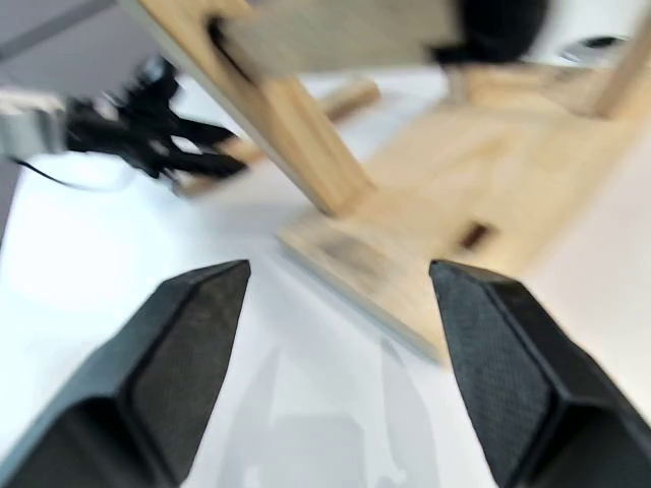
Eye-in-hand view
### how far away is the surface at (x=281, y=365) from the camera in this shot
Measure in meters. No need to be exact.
The depth is 0.17 m.

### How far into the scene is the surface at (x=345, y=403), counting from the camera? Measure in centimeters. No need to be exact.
15 cm from the camera.

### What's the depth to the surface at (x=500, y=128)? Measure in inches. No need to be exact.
It's about 9 in away.

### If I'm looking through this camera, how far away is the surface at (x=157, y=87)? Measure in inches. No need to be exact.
The camera is 12 in from the surface at (x=157, y=87).

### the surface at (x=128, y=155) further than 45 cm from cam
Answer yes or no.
No

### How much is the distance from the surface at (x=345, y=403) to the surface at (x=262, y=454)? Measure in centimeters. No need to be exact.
Estimated: 5 cm.

